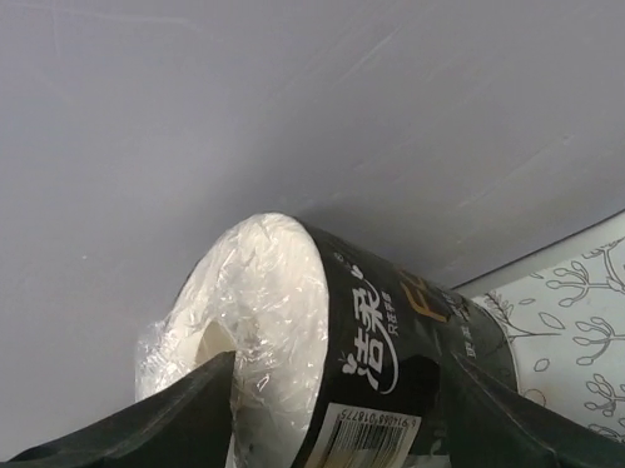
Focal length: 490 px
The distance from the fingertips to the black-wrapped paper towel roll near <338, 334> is 3 cm.
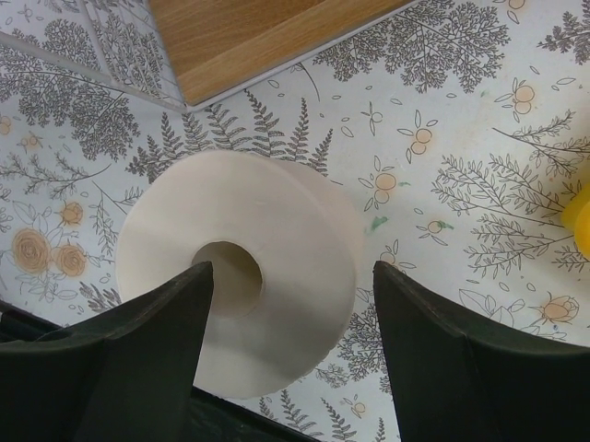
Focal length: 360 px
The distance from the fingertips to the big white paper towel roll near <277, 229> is 2 cm.
